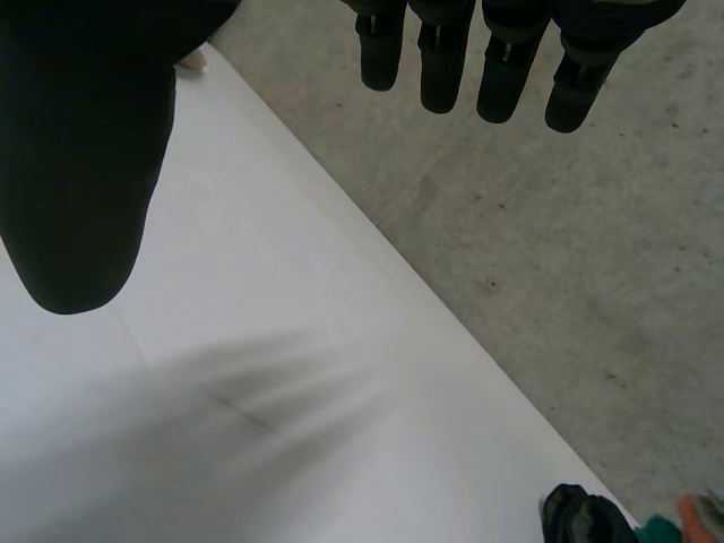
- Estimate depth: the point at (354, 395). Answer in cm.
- Approximately 32.8 centimeters
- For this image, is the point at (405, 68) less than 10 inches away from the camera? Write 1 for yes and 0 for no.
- 0
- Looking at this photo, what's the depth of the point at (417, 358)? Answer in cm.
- Approximately 46.2 centimeters
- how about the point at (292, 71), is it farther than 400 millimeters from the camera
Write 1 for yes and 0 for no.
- 1
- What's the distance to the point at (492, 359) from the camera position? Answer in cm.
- Approximately 67.5 centimeters
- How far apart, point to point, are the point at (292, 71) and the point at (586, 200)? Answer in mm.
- Approximately 582 millimeters
